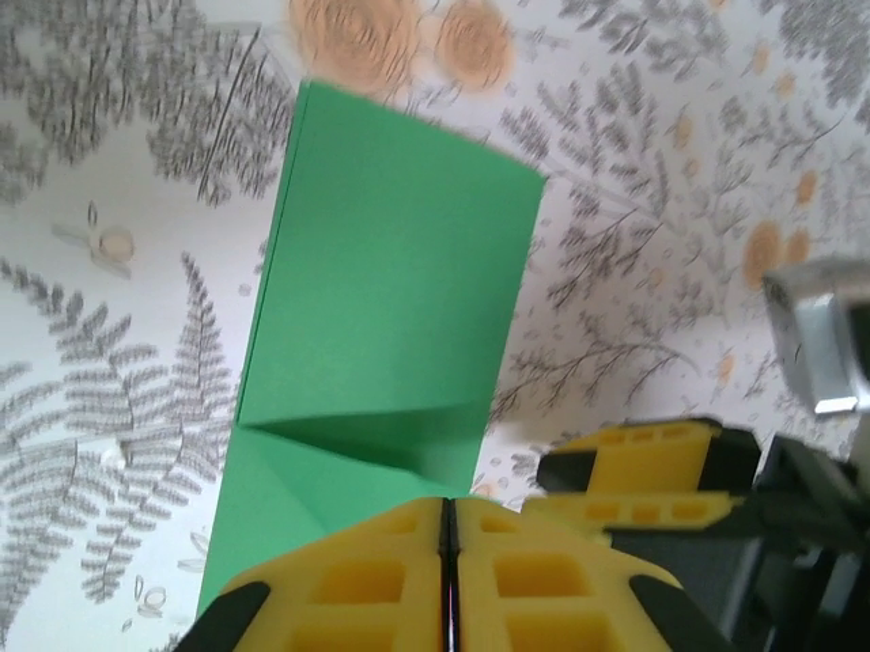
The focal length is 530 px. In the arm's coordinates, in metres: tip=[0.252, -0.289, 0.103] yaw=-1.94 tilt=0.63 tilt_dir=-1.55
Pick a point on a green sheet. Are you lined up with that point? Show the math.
Green sheet: pixel (403, 223)
Spot straight below the gripper: (288, 386)
Offset right in the picture ≈ 0.041 m
Offset up in the picture ≈ 0.048 m
Picture right, in the arm's axes = (cos(yaw), sin(yaw)) = (cos(-1.94), sin(-1.94)) = (-0.361, -0.933)
Picture up, in the arm's axes = (-sin(yaw), cos(yaw)) = (0.933, -0.361)
Move = offset right × picture right + offset up × picture up = 0.041 × (-0.361, -0.933) + 0.048 × (0.933, -0.361) = (0.030, -0.056) m
New position = tip + move = (0.252, -0.289) + (0.030, -0.056) = (0.282, -0.345) m
Length of the move = √(0.030² + (-0.056)²) = 0.064 m
Lined up (within 0.02 m)? 0.064 ≥ 0.02, so no
